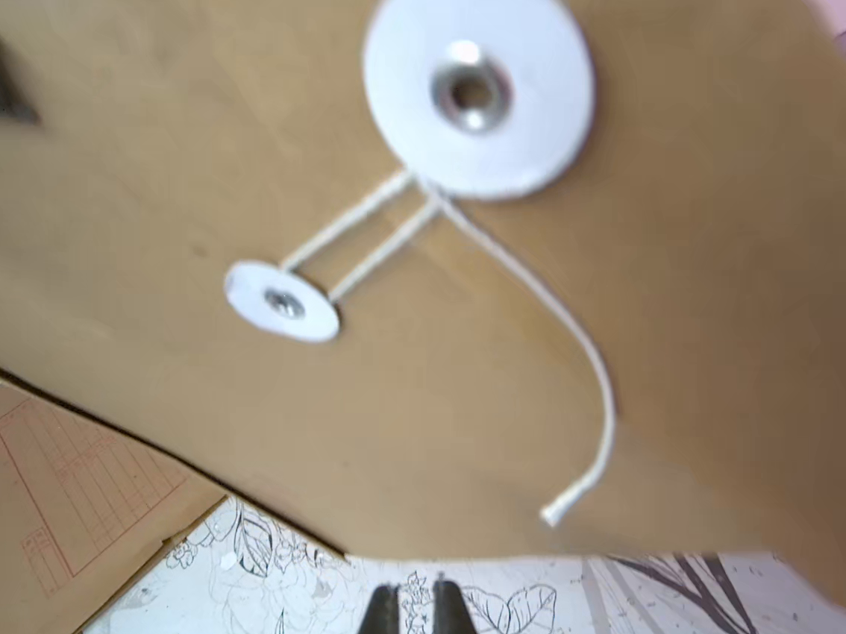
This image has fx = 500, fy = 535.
Q1. Can you tell me which way the gripper should slide sideways to avoid the brown paper at (71, 505)?
A1. right

Q2. Measured from the white disc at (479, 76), is the brown paper at (71, 505) up or down in the camera frame?
A2. down

Q3. For the white disc to end up at the brown paper at (71, 505), does it shift right or left?
A3. left

Q4. Is the white disc farther from the camera than the brown paper at (71, 505)? Answer farther if so, closer if not.
A4. closer

